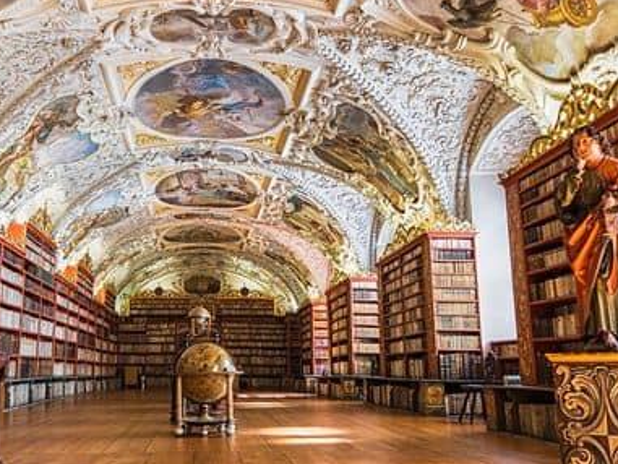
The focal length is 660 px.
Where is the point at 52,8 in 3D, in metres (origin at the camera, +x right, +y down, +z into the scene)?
(-3.49, -3.04, 8.62)

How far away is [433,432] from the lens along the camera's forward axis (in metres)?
9.02

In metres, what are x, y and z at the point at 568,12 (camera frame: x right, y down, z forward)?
(2.88, -2.50, 8.10)

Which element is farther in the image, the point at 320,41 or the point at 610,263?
the point at 320,41

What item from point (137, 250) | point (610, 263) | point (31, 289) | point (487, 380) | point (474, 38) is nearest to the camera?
point (610, 263)

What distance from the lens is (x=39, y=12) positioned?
859cm

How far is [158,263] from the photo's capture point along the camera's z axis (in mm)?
29558

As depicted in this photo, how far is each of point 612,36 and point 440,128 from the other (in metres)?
4.46

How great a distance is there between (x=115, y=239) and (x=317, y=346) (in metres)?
8.35

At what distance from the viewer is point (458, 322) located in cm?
1268

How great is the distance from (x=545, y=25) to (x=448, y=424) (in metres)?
5.76

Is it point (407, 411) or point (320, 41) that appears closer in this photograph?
point (320, 41)

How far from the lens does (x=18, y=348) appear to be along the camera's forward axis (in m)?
14.4

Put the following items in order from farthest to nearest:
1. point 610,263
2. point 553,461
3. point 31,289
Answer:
point 31,289, point 553,461, point 610,263

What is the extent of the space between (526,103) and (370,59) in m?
2.62

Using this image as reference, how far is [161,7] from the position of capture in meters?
9.26

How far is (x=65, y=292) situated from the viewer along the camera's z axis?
1915 centimetres

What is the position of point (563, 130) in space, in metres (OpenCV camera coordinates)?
(3.03, -1.23, 8.66)

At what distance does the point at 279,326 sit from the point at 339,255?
1175 centimetres

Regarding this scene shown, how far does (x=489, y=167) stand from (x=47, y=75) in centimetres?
794

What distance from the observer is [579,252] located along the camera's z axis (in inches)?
176

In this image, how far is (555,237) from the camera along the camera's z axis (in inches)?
332

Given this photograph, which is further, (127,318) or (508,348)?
(127,318)
